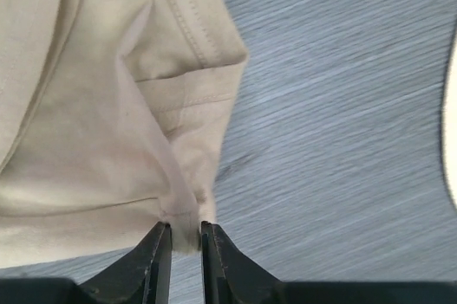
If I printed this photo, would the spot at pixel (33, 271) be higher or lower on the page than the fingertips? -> lower
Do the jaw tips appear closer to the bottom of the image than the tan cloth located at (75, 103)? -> yes
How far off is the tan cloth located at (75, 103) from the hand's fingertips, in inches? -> approximately 3.5 inches
